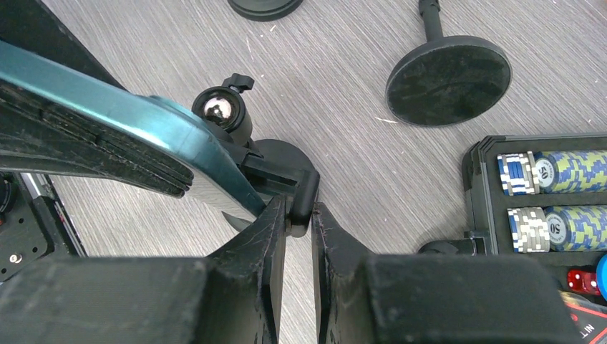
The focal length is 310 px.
Need the camera-distance difference: point <391, 69> minus point <67, 93>. Use m. Roughly is fine. Digits only.
0.31
Find the distance between point <5, 218> and point <67, 93>. Use m. Roughly is fine. Digits only.
0.43
What distance is point <341, 196> from the camera at? Use m. Roughly is fine. Digits only.
0.35
Give me the range from the camera to point <52, 144>. Use m. Roughly is fine. Digits only.
0.09
In this picture, how far from the camera is point <238, 121>? Use m. Roughly is fine. Digits only.
0.16
How far does point <363, 149> lie from the point of view of this shot? Use m. Roughly is fine. Digits only.
0.36
